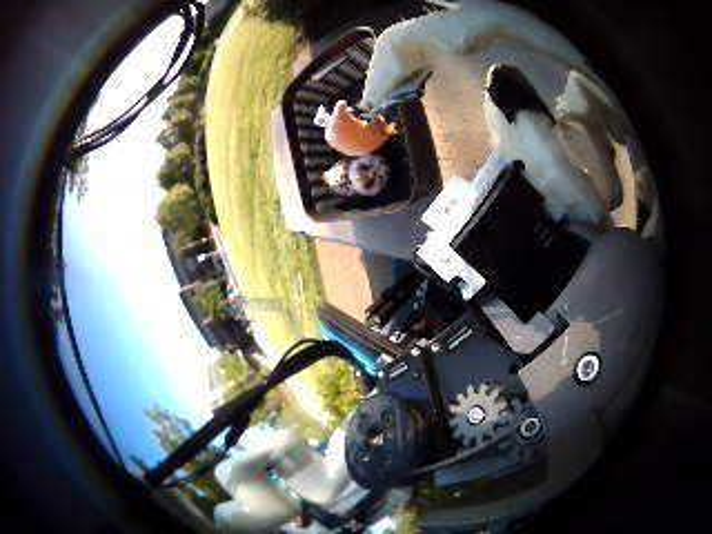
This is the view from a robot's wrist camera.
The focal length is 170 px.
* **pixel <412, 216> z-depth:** 372 mm
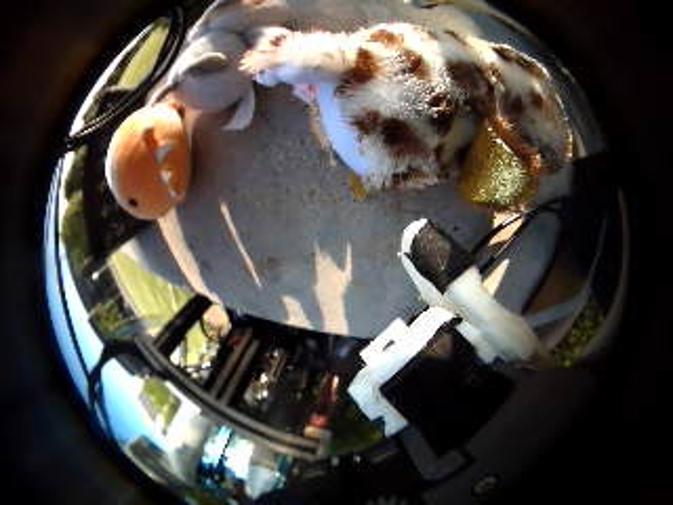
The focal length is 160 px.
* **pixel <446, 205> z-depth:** 113 mm
